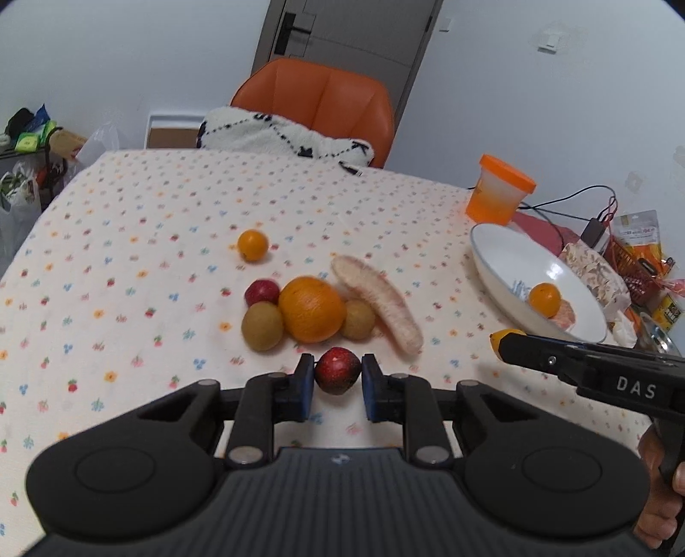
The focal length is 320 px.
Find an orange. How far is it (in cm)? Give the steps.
Location: (310, 304)
Opposite edges: (292, 280), (328, 337)
Size in the image = sqrt((328 - 292)^2 + (337 - 280)^2) = 67 px
Actual size: about 4.2 cm
Distance = focal length * actual size / size in the image = 320 * 4.2 / 67 = 20.1 cm
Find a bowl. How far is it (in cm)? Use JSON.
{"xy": [512, 264], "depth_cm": 37.8}
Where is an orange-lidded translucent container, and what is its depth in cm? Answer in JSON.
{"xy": [503, 186], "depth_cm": 43.2}
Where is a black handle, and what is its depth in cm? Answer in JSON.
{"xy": [289, 18], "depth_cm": 113.1}
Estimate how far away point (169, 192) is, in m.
0.305
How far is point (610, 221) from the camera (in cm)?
64.7
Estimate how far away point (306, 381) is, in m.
0.117
